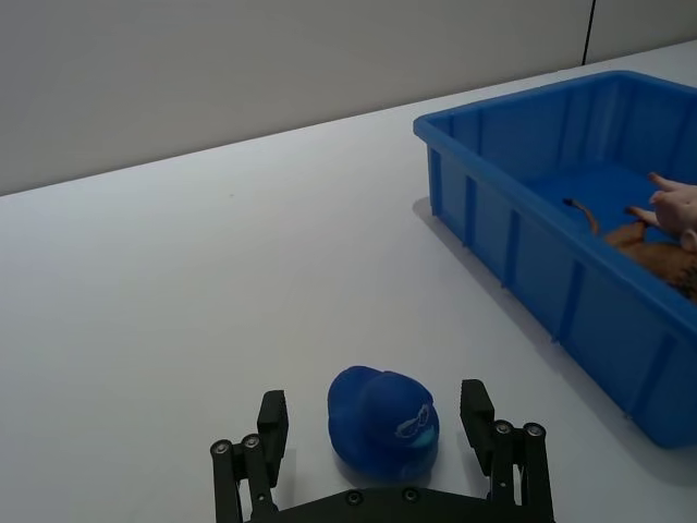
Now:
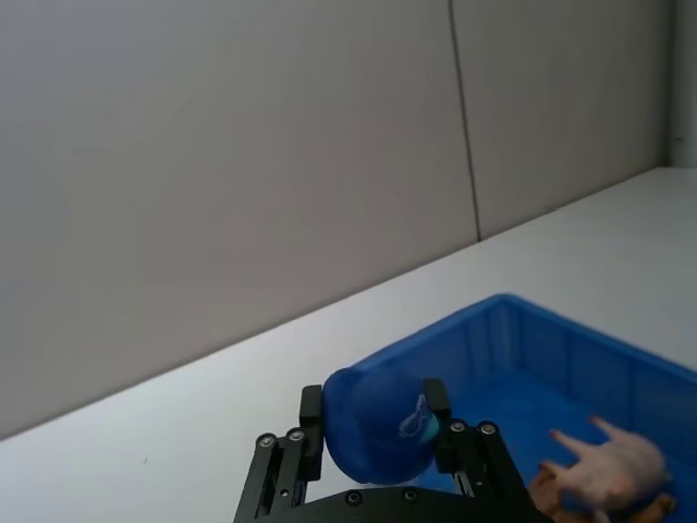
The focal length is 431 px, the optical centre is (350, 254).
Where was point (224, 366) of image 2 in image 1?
[298, 137]
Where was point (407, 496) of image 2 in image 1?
on the gripper
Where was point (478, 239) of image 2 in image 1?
[582, 62]
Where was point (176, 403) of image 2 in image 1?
[251, 158]
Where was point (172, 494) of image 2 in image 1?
[249, 215]
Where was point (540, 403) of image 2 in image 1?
[628, 189]
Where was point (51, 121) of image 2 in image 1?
out of view
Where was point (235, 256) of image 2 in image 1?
[321, 25]
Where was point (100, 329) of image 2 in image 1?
[183, 78]
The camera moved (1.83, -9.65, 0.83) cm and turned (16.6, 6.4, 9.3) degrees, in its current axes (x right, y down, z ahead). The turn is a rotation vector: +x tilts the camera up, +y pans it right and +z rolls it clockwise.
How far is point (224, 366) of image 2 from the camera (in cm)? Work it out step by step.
In image 1: (298, 137)
Lens distortion: small
Without the rotation = (298, 137) rotated by (-16.6, -6.4, -9.3) degrees = (243, 277)
Disparity in y = 277 - 366 = -89 px
Pixels from centre = 277 - 254 = 23 px
Depth = (focal length * move down - pixels from centre * move ahead) / disparity = (431 * (-9.65) - 23 * 0.83) / (-89) = (-4159.15 - 19.09) / (-89) = -4178.24 / (-89) = 46.9 cm
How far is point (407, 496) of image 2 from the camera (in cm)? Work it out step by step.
In image 1: it moves with the camera, so can't triangulate
Depth: about 11.6 cm
